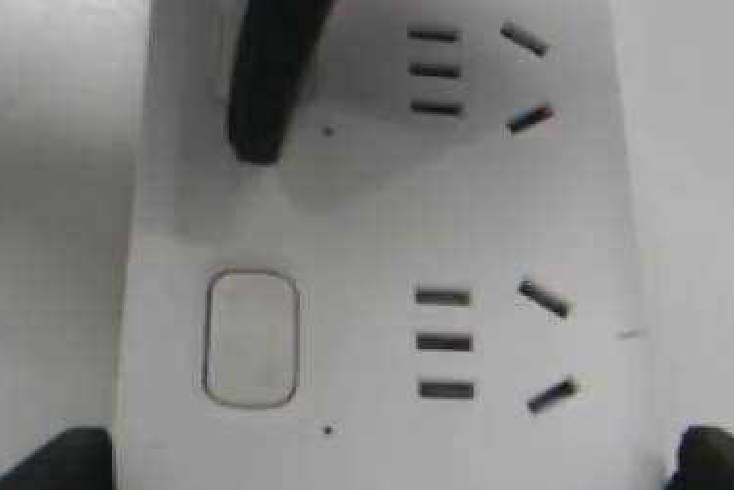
### How long is the end switch near (250,339) in reality (m)?
0.017m

### The end switch near (250,339) and the power strip near (374,481): distance (m)?
0.023m

### the end switch near (250,339) how wide
In m, please.
0.011m

### depth of the end switch near (250,339)
In m, please.
0.116m

